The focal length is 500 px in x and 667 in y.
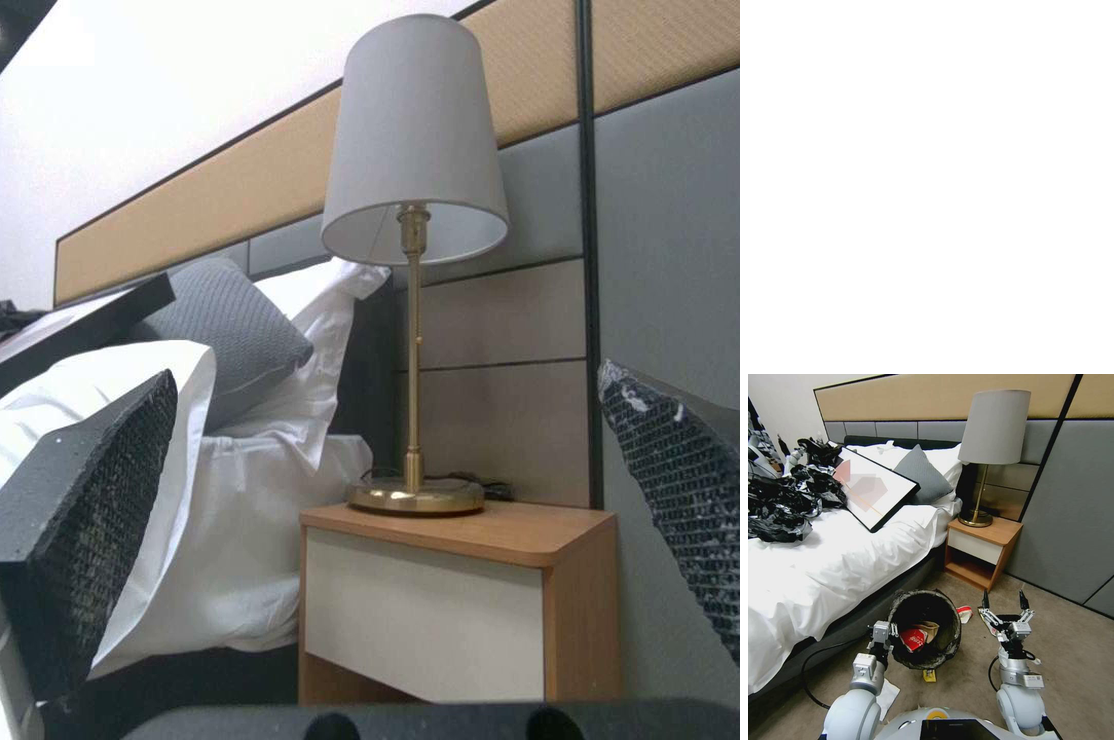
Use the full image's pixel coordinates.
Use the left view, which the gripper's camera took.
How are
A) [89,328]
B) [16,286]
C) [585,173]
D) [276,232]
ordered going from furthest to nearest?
[16,286] → [276,232] → [585,173] → [89,328]

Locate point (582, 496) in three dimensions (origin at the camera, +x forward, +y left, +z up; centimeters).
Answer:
(78.5, -32.4, -14.6)

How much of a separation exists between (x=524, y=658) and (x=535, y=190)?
557mm

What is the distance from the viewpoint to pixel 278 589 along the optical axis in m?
0.736

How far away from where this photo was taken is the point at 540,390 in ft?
2.713

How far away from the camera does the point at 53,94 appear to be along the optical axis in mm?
2180

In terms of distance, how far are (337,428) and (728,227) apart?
62.1 centimetres

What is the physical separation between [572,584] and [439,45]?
0.581 m

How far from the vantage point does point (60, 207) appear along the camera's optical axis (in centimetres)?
211.7

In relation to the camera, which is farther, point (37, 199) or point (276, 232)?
point (37, 199)

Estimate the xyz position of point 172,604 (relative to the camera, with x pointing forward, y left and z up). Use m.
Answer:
(0.594, 0.240, -0.214)

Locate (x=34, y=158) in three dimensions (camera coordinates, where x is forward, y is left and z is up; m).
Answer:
(2.297, 1.610, 0.760)

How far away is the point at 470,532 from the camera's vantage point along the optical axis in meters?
0.618

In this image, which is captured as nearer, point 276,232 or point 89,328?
point 89,328

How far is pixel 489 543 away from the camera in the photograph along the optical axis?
0.576 meters

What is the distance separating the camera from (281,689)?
767 mm

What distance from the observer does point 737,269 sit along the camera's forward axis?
68.3 cm

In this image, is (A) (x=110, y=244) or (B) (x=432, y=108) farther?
(A) (x=110, y=244)

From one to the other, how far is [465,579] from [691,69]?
0.619 m

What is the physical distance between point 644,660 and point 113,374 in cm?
76.8

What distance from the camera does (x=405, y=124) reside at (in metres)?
0.717

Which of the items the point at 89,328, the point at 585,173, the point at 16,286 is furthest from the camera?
the point at 16,286

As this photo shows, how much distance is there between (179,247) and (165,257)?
8.4cm
